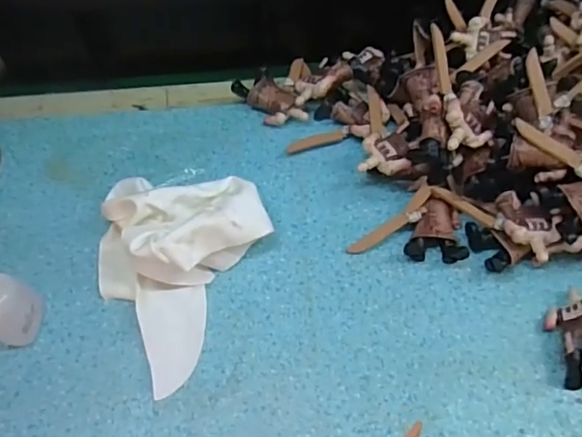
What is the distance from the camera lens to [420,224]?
0.357m

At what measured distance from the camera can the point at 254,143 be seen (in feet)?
1.334

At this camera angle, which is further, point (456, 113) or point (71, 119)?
point (71, 119)

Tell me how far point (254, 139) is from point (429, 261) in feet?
0.515

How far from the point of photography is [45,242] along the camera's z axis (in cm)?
36.9

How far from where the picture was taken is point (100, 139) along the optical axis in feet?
1.355

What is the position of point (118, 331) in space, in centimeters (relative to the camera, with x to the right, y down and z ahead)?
(-10.8, 7.1, 33.8)

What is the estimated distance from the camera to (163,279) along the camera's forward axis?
13.55 inches

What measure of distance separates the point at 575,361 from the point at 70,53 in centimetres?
41.3

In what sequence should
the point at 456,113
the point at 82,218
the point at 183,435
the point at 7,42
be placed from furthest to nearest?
the point at 7,42 > the point at 82,218 > the point at 456,113 > the point at 183,435

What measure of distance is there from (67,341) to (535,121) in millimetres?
324

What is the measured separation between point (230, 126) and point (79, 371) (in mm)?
203

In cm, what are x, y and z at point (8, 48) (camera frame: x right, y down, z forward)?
(-22.1, -13.3, 42.1)

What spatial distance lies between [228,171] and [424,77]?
0.514ft

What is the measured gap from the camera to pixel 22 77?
454mm

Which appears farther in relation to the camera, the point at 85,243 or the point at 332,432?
the point at 85,243

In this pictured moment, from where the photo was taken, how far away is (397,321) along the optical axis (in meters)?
0.340

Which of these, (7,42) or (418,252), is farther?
(7,42)

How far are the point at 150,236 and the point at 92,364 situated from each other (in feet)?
0.281

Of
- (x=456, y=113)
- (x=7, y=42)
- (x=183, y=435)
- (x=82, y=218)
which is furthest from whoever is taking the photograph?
(x=7, y=42)

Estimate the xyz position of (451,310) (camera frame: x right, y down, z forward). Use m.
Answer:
(0.103, 0.059, 0.344)

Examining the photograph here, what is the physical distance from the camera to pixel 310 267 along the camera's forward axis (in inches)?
14.08

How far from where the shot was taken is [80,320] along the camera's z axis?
1.121 ft
